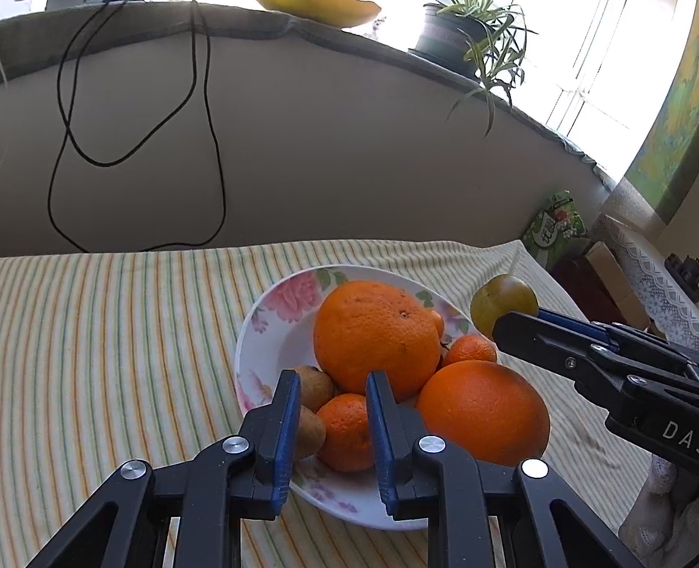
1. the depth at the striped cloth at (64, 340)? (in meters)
Roughly 0.151 m from the viewpoint.
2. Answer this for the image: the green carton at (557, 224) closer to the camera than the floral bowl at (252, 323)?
no
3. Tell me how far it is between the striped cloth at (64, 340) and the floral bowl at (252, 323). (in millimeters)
The distance is about 125 mm.
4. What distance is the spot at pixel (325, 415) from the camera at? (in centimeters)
That's 14.8 cm.
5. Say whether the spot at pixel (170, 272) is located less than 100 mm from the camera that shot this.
no
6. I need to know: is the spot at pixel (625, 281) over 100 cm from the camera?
no
